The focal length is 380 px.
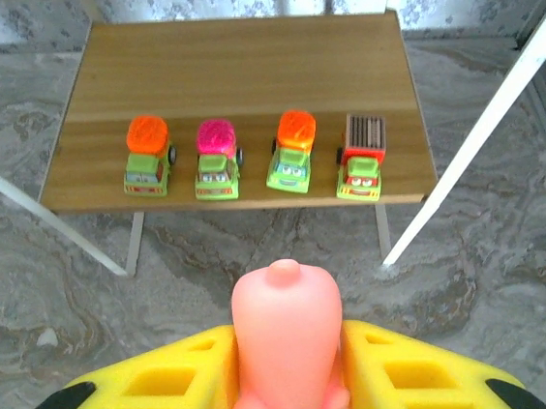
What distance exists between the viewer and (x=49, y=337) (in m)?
0.395

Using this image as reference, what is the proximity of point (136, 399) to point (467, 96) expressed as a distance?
0.561 meters

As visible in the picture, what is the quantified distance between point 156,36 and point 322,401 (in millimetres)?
355

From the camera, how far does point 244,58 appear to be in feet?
1.091

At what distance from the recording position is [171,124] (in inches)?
11.98

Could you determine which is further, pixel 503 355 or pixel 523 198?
pixel 523 198

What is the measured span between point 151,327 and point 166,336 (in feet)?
0.065

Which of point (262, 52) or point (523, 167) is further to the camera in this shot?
point (523, 167)

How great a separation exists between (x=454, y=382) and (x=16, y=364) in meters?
0.450

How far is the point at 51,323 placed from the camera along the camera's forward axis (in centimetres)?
40.1

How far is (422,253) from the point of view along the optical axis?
413 mm

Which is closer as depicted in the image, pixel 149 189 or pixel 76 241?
pixel 149 189

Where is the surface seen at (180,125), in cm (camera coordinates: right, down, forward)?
(-7.4, -6.4, 30.3)

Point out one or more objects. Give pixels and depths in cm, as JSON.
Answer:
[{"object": "pink pig", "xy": [285, 333], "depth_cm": 8.0}, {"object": "table", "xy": [362, 72], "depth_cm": 32.0}, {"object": "shelf", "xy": [247, 62], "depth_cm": 33.1}]

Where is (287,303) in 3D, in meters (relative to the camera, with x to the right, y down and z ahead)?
(0.003, 0.022, 0.083)

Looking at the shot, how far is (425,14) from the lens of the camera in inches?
21.39

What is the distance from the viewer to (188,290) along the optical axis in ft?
1.343

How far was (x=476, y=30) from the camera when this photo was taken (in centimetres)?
56.9
